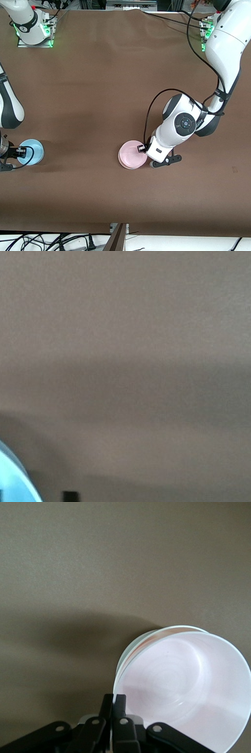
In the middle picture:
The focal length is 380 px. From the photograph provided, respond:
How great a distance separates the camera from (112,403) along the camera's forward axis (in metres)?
0.184

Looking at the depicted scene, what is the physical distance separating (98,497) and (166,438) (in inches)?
1.75

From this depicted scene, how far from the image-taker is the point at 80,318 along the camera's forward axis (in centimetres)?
17.7

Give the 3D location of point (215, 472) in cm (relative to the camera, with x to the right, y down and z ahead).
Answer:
(4.3, 4.7, 19.7)

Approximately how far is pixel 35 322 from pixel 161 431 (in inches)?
3.17

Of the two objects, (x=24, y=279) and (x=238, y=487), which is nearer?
(x=24, y=279)

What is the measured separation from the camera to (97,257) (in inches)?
6.90

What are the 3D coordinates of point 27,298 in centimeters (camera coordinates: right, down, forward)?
(-4.5, -3.7, 17.2)

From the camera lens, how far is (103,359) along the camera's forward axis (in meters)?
0.181

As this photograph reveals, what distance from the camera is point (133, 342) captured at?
0.182 m

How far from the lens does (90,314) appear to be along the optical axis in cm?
17.7

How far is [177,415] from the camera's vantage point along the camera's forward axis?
19.0 cm

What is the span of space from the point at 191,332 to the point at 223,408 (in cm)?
4.0

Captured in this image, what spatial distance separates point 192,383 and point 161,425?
2.5 centimetres

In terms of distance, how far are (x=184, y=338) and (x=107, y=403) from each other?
48 mm

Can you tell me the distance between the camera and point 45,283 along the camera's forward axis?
0.565 feet

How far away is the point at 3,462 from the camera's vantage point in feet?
0.548

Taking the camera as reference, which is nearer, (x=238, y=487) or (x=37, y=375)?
(x=37, y=375)

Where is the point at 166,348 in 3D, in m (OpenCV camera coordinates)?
(0.019, -0.013, 0.186)
